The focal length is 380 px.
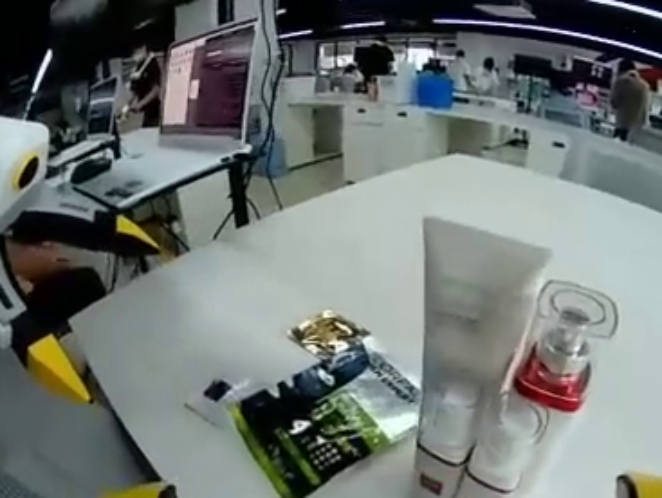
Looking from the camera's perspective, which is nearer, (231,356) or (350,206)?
(231,356)

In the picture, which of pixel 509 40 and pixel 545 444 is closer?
pixel 545 444

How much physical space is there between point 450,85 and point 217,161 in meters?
2.64

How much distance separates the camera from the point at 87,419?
0.979 feet

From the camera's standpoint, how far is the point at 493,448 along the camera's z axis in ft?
0.46

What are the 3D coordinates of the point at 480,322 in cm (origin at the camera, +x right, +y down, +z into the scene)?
(6.9, 3.3, 16.5)

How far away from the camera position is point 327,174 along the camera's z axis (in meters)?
3.69

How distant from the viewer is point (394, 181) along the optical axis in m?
0.88

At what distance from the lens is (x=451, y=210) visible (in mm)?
704

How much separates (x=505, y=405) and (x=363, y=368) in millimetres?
198

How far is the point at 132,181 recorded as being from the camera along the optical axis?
1.882ft

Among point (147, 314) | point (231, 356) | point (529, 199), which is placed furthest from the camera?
point (529, 199)

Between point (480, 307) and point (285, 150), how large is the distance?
3.75 meters

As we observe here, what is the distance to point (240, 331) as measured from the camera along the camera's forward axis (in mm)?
405

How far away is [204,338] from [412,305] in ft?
0.78

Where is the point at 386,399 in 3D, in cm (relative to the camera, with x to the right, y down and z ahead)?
(4.5, 12.6, 30.0)

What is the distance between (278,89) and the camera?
3560 millimetres

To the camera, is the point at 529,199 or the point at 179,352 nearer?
the point at 179,352

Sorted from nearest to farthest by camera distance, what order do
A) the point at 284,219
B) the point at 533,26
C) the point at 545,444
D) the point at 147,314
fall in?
the point at 545,444 → the point at 147,314 → the point at 284,219 → the point at 533,26

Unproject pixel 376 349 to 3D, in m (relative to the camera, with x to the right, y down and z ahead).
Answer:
(0.044, 0.098, 0.363)

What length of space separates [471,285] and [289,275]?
0.36m

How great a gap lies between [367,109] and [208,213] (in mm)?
1499

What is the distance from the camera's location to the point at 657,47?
3163 mm
